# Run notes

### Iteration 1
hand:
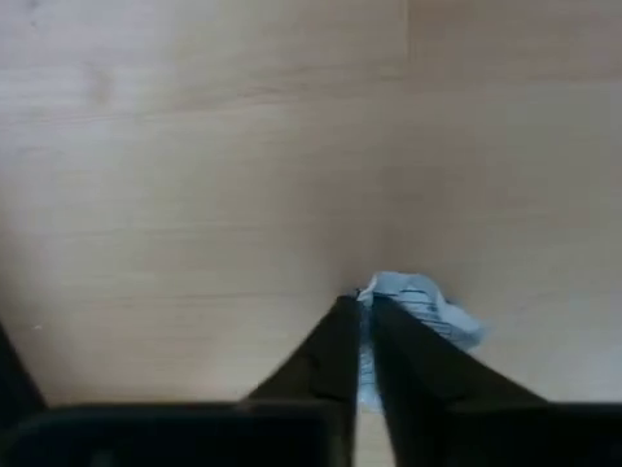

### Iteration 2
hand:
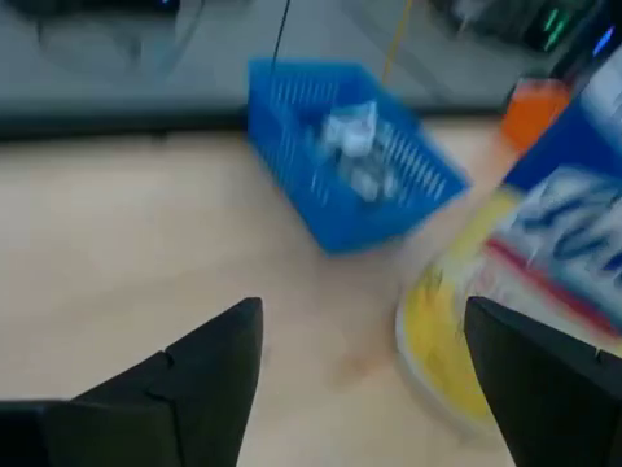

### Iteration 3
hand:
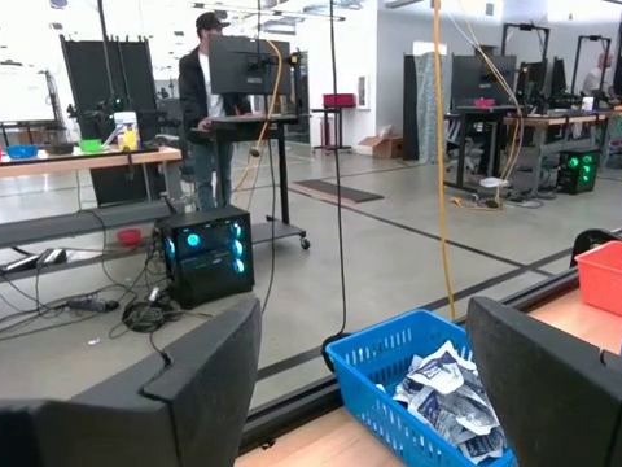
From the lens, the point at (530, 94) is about 353 centimeters away.
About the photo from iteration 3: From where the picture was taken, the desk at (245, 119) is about 236 centimeters away.
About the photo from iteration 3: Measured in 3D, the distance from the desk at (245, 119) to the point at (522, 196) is 262 centimeters.
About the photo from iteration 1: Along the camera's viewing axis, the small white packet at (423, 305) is 10 centimeters out.
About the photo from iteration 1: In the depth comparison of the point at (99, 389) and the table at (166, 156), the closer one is the table at (166, 156).
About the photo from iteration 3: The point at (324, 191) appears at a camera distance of 418 centimeters.
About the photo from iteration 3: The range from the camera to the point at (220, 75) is 218 centimeters.
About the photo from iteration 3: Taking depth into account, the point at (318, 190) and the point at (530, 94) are 208 centimeters apart.
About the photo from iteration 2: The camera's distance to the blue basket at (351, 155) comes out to 31 centimeters.
